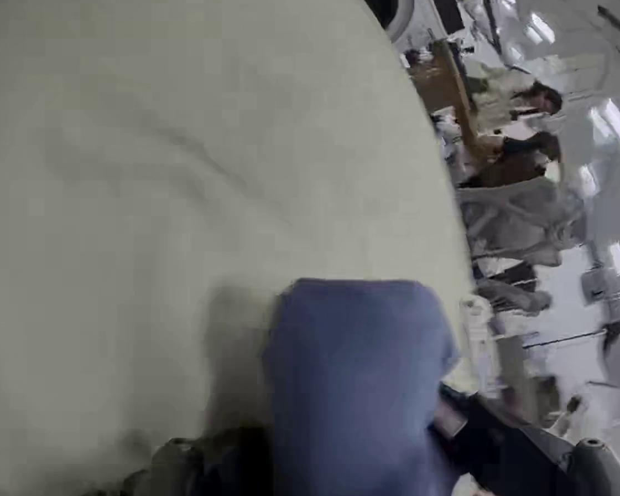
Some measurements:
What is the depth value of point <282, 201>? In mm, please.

150 millimetres

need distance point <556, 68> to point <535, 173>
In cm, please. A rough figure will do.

589 centimetres

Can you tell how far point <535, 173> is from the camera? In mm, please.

1220 millimetres

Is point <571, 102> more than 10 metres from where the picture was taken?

no

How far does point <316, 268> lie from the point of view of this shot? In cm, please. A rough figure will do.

16 centimetres

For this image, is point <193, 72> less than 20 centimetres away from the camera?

yes

